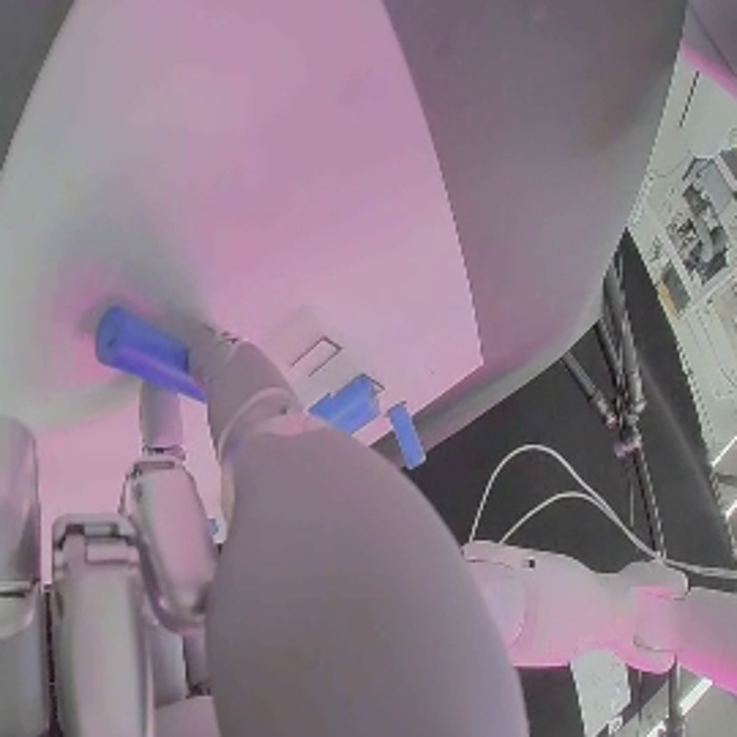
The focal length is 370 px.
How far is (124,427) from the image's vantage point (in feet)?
0.437

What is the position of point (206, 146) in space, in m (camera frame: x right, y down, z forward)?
(-0.035, -0.045, 0.079)

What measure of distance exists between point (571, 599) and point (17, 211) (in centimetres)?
52.0

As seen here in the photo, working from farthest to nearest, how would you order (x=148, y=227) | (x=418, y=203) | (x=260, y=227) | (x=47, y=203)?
1. (x=418, y=203)
2. (x=260, y=227)
3. (x=148, y=227)
4. (x=47, y=203)

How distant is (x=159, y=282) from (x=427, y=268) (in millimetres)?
116

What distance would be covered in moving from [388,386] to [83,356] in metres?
0.196

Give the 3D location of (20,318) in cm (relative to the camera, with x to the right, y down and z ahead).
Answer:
(-9.3, -1.8, 7.1)

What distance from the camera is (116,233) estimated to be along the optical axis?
0.078m

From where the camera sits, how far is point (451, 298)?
210 mm

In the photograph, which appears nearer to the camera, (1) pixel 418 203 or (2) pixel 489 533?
(1) pixel 418 203

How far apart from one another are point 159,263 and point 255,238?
2.9 centimetres

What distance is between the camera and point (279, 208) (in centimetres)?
10.6

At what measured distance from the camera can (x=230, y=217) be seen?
3.84 inches

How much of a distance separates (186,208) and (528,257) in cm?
20.3

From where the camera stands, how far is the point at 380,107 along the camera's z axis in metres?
0.100

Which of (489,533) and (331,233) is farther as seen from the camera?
(489,533)

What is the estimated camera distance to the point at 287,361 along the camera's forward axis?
0.548ft

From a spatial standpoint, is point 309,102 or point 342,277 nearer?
point 309,102

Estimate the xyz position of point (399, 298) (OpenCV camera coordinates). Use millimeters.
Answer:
(15, -26, 180)

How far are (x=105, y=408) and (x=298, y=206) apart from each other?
9.6 cm

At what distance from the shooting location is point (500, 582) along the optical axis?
14.51 inches

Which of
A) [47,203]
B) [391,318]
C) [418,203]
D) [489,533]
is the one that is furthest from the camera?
[489,533]

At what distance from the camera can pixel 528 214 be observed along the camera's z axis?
188mm
